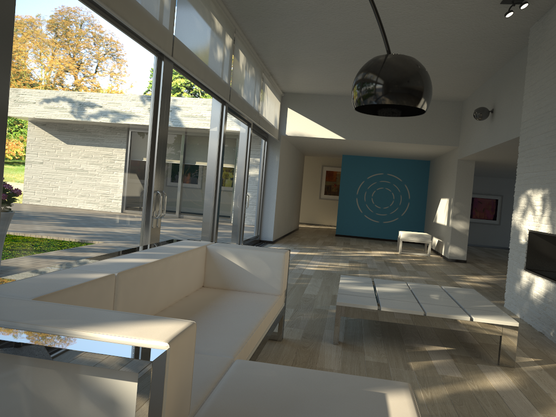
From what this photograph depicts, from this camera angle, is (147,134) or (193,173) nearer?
(147,134)

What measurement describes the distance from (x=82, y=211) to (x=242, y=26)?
3776 millimetres

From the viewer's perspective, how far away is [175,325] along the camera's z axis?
4.38ft

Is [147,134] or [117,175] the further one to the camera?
[147,134]

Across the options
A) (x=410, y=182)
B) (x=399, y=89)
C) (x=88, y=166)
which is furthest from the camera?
(x=410, y=182)

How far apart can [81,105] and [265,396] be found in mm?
2130

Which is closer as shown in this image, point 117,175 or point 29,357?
point 29,357

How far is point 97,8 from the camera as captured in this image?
2.97m

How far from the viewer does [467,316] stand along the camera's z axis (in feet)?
10.8

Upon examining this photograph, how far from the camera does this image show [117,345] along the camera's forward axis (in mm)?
1169

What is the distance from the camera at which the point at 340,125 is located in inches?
374

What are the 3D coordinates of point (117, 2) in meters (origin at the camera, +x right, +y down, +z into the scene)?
(-1.03, -1.27, 3.07)

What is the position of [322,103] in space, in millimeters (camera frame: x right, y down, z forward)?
(878, -1963, 9558)

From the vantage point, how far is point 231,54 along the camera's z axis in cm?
577

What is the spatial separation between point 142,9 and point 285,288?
2.21 meters

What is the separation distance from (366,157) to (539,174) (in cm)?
827

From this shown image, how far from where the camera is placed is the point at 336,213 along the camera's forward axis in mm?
16764

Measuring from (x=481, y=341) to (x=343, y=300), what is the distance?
1.25 metres

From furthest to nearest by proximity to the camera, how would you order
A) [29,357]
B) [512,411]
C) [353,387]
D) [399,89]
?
[512,411], [353,387], [399,89], [29,357]

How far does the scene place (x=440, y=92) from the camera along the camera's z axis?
27.9 ft

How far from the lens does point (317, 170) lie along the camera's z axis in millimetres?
16846

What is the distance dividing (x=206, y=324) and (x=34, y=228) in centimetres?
107

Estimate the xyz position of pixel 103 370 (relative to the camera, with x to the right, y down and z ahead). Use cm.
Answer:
(-43, 42, 119)
